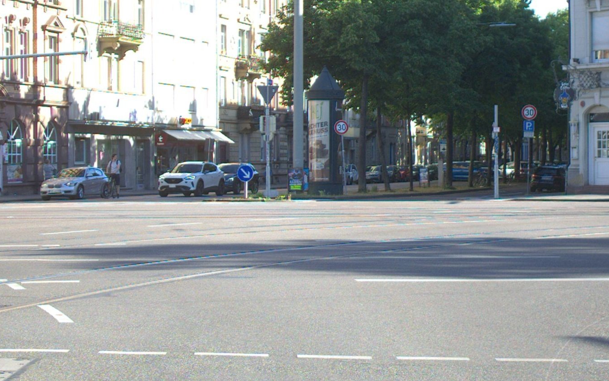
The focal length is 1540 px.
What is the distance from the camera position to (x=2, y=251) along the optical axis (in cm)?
2147

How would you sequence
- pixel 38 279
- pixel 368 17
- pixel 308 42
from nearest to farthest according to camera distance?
pixel 38 279, pixel 308 42, pixel 368 17

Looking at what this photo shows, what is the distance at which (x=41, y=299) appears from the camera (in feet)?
48.1

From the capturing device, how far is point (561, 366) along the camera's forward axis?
1074 centimetres

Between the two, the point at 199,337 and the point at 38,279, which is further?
the point at 38,279

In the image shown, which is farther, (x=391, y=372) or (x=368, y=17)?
(x=368, y=17)

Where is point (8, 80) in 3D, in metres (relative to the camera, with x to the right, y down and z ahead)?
(-13.26, -4.88, 69.17)

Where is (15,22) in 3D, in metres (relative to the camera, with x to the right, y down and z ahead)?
(-13.18, -7.60, 70.22)

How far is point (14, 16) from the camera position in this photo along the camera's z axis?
69.7 metres

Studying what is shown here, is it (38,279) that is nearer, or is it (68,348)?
(68,348)

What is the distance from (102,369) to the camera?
10129mm

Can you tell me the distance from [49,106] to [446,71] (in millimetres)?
19019

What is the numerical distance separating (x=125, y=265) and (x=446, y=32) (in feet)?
170

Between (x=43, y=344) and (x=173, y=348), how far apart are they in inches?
37.3

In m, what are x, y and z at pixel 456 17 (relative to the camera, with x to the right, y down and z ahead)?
(6.79, -7.67, 68.90)

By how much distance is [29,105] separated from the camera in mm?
71503

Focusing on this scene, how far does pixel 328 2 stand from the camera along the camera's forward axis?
68.5 m

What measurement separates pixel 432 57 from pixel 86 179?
52.8ft

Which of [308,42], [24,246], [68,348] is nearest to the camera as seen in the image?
[68,348]

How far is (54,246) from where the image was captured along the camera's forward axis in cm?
2266

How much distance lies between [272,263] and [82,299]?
4683 millimetres

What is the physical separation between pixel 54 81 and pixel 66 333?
205 feet

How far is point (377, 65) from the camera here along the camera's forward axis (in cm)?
6784
